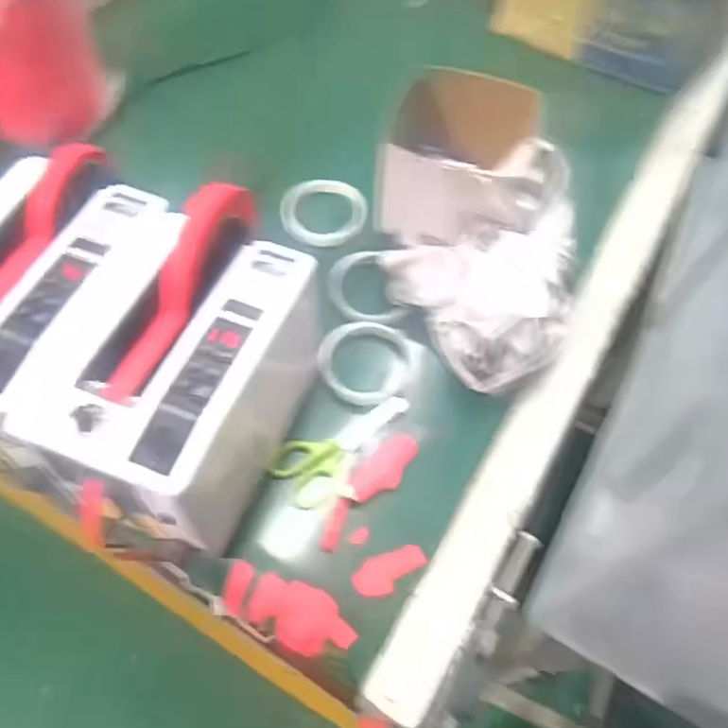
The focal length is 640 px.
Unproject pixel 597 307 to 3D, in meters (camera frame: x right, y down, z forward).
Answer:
(0.236, -0.057, 0.650)

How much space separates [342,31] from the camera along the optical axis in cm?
96.0

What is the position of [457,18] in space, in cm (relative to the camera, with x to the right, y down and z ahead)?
(13.5, -49.9, 92.9)

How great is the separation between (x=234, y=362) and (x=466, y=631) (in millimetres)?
269

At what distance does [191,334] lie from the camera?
0.458 m

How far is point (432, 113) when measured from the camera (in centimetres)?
69.5

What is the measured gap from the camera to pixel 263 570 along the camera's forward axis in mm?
525

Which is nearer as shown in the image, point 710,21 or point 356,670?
point 356,670

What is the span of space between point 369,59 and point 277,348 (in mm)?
604

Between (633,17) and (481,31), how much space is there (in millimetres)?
211

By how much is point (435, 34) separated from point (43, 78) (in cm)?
54.0

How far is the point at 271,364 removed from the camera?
53.8cm

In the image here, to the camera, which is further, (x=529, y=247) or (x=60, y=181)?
(x=529, y=247)

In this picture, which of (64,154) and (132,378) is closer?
(132,378)

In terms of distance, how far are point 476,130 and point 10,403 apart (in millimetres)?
522

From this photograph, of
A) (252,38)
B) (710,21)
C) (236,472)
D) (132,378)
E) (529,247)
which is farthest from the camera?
(252,38)

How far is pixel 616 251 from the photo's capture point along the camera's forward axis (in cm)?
69.2

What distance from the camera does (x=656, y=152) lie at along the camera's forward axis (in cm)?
77.6

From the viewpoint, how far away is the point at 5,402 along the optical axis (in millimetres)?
432

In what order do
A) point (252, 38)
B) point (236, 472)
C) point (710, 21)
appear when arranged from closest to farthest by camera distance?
point (236, 472), point (710, 21), point (252, 38)

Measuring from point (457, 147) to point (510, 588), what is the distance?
1.497ft

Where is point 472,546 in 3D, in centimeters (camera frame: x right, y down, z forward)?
(8.9, 15.0, 52.6)

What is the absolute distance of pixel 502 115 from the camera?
680mm
